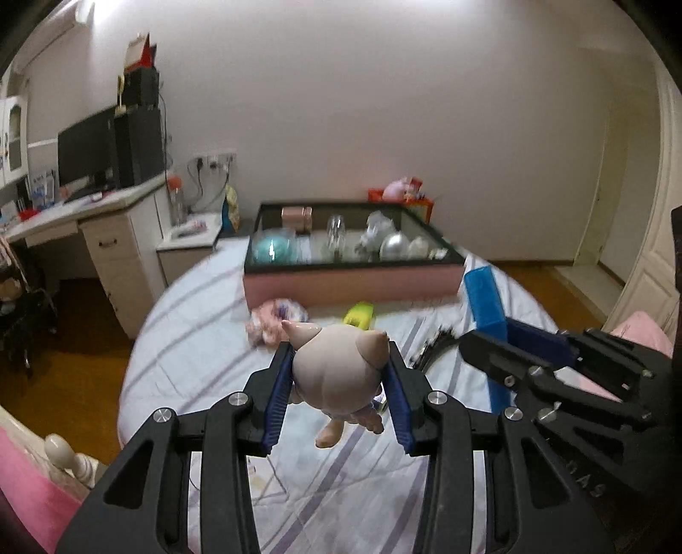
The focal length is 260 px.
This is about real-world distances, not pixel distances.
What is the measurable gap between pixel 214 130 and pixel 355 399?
143.2 centimetres

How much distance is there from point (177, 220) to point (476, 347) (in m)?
1.42

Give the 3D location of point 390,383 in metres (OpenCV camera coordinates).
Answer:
(0.021, 0.039, 0.093)

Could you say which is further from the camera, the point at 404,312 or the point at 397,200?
the point at 397,200

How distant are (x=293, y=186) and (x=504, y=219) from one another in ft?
5.20

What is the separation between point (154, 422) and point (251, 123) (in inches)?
55.10

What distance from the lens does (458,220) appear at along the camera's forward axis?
1.64 meters

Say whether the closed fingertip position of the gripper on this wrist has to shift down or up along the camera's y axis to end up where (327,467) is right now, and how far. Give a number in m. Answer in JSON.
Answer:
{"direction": "down", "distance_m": 0.095}

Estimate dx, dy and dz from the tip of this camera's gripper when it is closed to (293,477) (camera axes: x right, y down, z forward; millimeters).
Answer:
(-27, 99, 10)

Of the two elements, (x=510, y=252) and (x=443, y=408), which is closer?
(x=443, y=408)

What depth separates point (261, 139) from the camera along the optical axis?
1.17m

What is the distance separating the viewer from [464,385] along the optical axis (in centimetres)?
21.1

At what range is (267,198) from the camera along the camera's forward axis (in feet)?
4.45

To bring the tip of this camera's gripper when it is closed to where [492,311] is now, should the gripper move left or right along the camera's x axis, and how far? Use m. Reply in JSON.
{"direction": "right", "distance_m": 0.082}

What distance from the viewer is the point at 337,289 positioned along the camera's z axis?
29.9 cm

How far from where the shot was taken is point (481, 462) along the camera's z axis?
14.3 centimetres

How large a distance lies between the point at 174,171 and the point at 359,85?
108.5cm

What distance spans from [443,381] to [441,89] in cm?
160.4

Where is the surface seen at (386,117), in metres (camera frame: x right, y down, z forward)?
(0.284, -0.888, 1.210)

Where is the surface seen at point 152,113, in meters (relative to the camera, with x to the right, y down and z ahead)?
(-0.864, -0.795, 0.830)

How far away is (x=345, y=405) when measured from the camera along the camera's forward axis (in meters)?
0.10

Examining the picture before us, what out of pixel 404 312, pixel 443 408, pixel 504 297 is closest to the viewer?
pixel 443 408

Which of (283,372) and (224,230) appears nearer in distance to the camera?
(283,372)

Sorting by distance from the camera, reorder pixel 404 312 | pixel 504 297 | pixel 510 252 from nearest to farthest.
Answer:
pixel 404 312, pixel 504 297, pixel 510 252

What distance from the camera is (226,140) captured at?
1.14 metres

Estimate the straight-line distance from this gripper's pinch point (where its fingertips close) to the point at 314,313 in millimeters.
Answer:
165

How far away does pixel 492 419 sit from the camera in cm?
6.5
